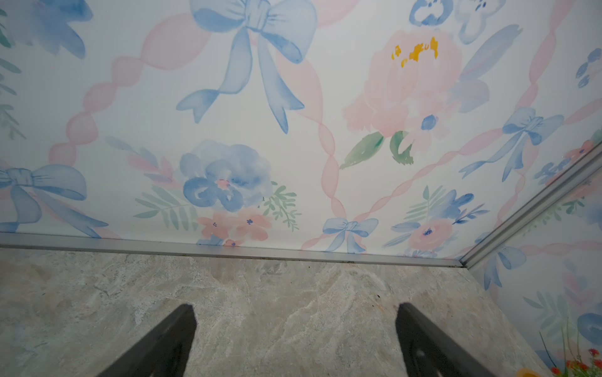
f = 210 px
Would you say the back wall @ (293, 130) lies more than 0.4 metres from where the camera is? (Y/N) N.
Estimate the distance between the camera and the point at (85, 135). About 0.284 metres.
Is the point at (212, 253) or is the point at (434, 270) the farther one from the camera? The point at (434, 270).
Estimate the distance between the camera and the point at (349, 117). About 0.342 metres.
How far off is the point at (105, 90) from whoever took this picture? About 0.259 metres.
